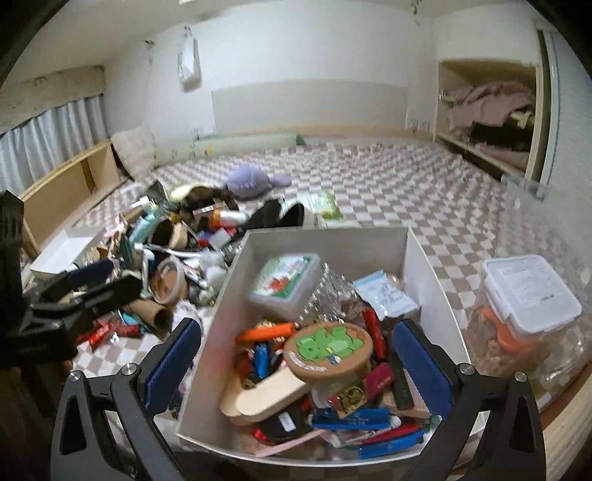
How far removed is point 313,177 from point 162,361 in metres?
0.799

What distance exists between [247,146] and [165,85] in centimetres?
72.1

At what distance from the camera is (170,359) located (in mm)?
73

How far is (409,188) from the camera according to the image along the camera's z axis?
0.693 m

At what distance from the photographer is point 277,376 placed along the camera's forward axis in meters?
0.211

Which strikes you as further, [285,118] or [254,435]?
[285,118]

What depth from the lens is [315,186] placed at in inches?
28.92

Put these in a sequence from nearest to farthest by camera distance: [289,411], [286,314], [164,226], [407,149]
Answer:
1. [289,411]
2. [286,314]
3. [164,226]
4. [407,149]

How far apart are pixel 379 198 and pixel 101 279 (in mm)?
679

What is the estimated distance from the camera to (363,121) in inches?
45.05

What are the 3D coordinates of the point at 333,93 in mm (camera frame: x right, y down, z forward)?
(200, -907, 1043)

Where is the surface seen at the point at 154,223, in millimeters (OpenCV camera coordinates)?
(-308, -67, 416)

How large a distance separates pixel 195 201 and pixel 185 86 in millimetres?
1044

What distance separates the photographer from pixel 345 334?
0.243m

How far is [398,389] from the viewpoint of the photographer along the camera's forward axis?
0.189 meters

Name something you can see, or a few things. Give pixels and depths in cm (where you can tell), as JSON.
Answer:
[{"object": "clear lidded container", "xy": [529, 292]}, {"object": "green-labelled plastic case", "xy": [282, 273], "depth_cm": 32.5}, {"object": "purple plush", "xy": [251, 181], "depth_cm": 65.3}, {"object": "white box", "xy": [422, 259], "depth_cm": 27.6}, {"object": "orange lighter", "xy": [265, 330], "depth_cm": 27.2}, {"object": "green frog", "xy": [328, 348], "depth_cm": 22.5}]

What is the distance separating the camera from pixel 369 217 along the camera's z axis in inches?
22.35

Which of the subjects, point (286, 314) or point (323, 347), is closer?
point (323, 347)
